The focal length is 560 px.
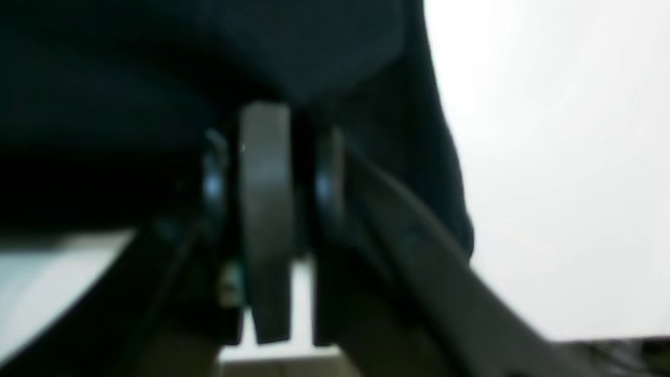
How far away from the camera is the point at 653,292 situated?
270 mm

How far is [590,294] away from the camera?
25.2cm

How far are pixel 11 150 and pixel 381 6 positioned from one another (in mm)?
103

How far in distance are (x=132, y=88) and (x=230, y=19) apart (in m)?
0.03

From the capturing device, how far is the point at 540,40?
20.7 centimetres

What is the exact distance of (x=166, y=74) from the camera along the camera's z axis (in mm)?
138

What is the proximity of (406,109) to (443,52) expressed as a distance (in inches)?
1.15

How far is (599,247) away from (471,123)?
0.09 metres

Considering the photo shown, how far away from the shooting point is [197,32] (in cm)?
13.6

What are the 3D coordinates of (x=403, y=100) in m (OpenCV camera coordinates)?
(0.021, -0.027, 0.174)

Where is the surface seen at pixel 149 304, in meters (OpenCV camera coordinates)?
(-0.023, 0.014, 0.068)

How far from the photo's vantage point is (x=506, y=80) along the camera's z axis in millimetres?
205

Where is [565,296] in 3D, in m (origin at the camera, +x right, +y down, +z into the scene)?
(0.097, 0.046, 0.245)

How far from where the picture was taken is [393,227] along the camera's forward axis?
0.269ft

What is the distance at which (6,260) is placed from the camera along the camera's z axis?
137 millimetres

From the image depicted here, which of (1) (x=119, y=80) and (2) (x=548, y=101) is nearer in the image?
(1) (x=119, y=80)

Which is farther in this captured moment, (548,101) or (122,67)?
(548,101)

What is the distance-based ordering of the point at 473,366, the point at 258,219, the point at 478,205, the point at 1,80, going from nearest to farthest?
the point at 473,366
the point at 258,219
the point at 1,80
the point at 478,205

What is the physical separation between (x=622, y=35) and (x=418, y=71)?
0.336 ft

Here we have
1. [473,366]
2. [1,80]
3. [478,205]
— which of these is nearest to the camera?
[473,366]

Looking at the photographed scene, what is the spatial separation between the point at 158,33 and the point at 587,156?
175 millimetres

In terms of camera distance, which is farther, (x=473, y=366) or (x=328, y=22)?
(x=328, y=22)

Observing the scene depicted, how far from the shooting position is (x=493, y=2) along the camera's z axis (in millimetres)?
194
